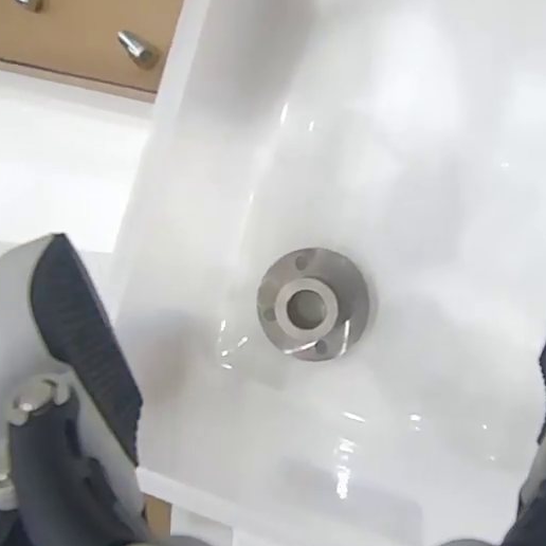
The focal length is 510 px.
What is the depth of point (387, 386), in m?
0.247
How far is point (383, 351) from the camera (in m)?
0.247
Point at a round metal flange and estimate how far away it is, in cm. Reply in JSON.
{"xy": [312, 298], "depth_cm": 23.6}
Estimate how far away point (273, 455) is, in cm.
25.8
